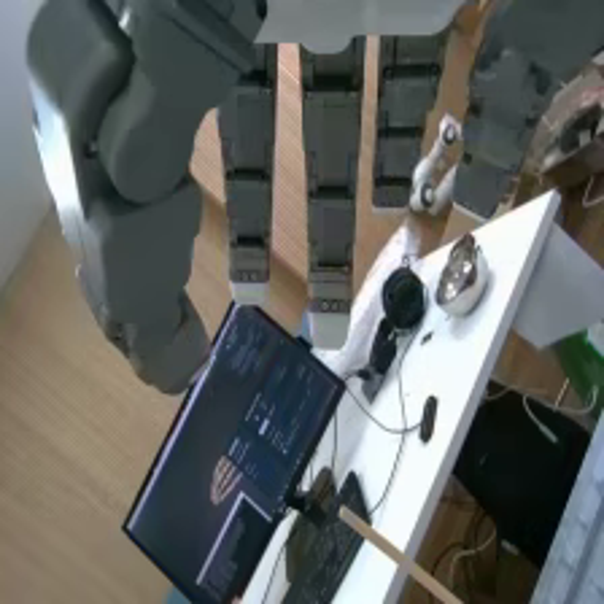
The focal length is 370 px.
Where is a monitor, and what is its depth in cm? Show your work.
Pixel: (235, 451)
Endpoints: (172, 429), (295, 490)
Apparent size = √((295 - 172)² + (490 - 429)²) = 137 px
Real size ≈ 32.6 cm
Depth = focal length × real size / apparent size = 370 × 32.6 / 137 = 88.0 cm
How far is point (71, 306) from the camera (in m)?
2.425
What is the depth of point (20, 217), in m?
2.130
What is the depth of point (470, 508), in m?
1.511
